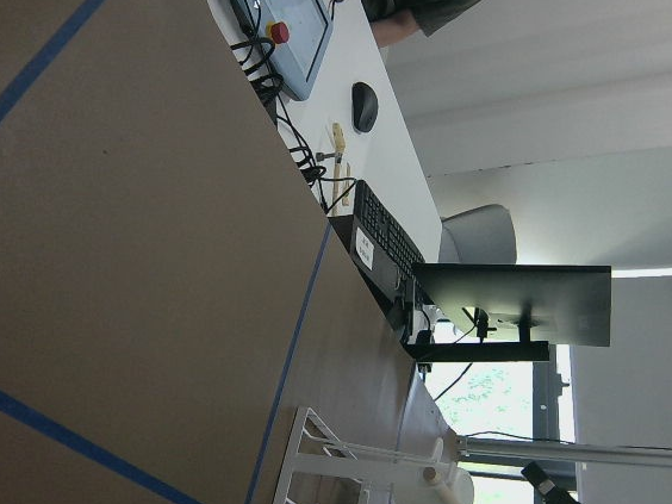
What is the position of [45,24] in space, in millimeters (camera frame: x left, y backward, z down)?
(198, -372, -155)

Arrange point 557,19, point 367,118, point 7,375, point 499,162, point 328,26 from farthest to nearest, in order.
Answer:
point 557,19 > point 499,162 > point 367,118 > point 328,26 > point 7,375

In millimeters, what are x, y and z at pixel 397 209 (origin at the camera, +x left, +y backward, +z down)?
(-150, -1363, -105)

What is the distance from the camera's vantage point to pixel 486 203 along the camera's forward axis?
2440mm

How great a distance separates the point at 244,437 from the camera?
0.550 m

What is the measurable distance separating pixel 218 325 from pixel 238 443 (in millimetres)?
119

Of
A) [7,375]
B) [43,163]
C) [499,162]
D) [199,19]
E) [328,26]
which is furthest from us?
[499,162]

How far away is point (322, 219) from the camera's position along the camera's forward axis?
0.742 m

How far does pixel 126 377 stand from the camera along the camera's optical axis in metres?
0.416

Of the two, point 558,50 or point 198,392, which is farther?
point 558,50

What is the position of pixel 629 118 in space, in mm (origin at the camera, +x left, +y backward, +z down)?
(-1122, -2147, -510)

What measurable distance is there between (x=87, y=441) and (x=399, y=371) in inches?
26.44

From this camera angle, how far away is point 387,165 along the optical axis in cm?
132.0

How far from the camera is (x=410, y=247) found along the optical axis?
1376 mm

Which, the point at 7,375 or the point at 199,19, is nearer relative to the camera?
the point at 7,375

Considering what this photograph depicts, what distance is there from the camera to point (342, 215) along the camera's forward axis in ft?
3.442

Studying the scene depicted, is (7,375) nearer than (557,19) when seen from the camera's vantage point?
Yes

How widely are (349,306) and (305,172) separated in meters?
0.207

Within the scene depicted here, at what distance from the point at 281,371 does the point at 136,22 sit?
38.0 cm

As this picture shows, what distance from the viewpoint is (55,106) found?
0.376 metres

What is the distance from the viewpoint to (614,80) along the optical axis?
2244 mm

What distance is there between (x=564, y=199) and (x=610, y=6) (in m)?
0.849

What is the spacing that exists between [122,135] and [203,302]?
0.535ft
